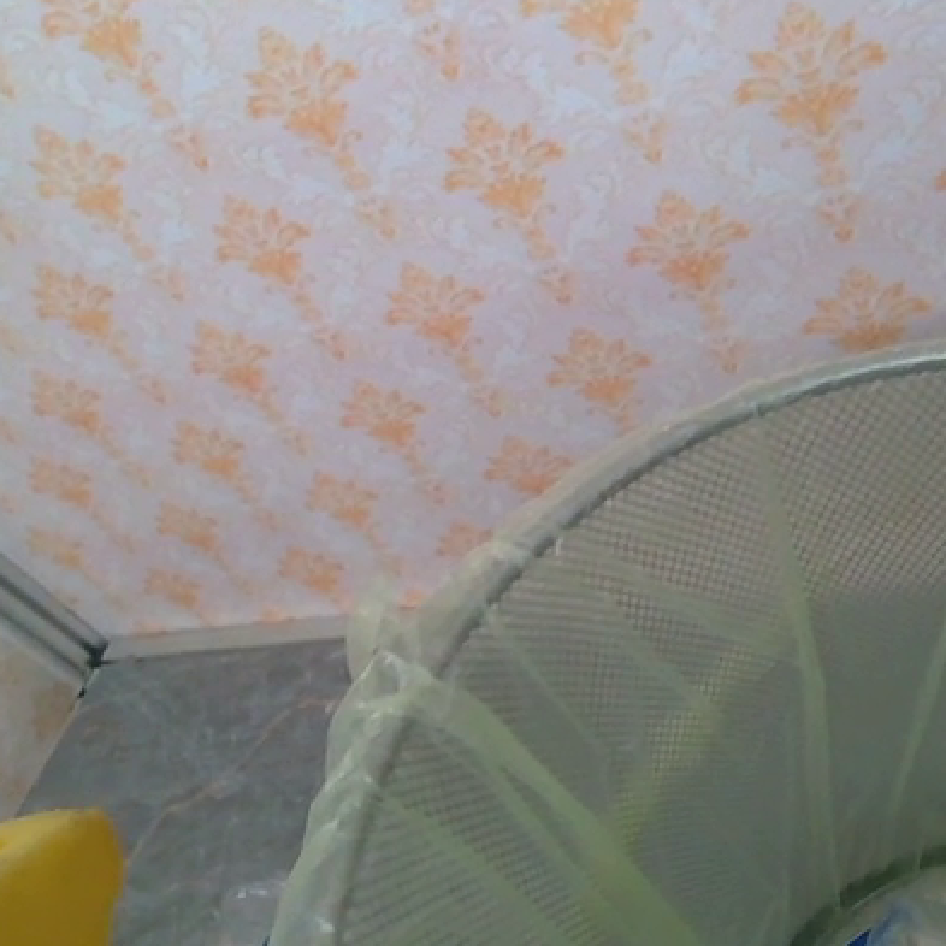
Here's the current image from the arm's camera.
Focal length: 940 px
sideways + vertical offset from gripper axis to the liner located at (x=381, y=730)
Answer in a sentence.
The in-plane displacement from the gripper axis to the liner located at (x=381, y=730) amounts to 2.1 in to the left and 3.0 in down.
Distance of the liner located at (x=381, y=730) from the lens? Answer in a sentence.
Judging by eye, the liner located at (x=381, y=730) is 9.0 in from the camera.
